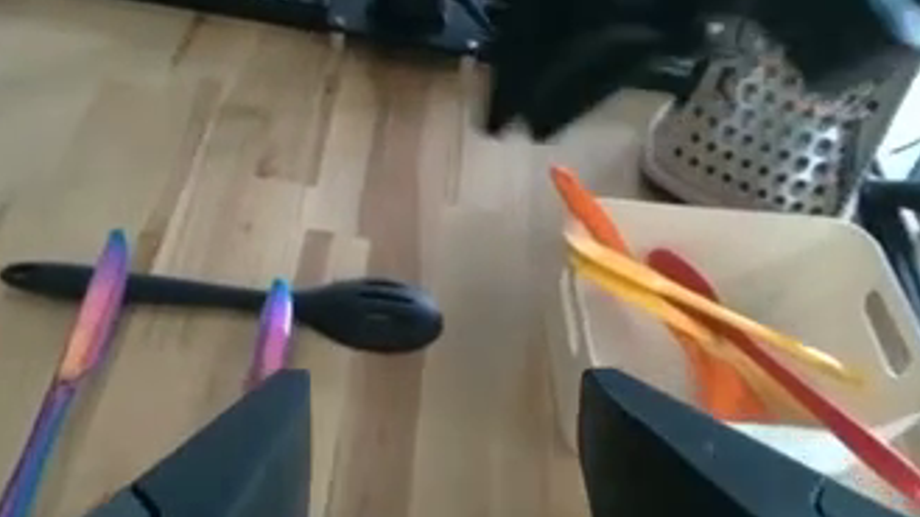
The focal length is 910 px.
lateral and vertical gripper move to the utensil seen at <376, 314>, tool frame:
Left 0.4 inches; down 6.9 inches.
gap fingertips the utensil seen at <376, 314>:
17.4 inches.
